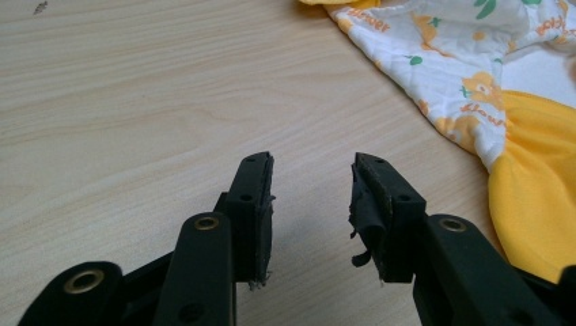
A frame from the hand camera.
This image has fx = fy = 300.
| the point at column 550, row 155 camera distance | 149 mm |
| Distance (the point at column 533, row 19, the point at column 435, row 178) | 153 mm |
| the point at column 533, row 19 depth estimate | 200 mm |
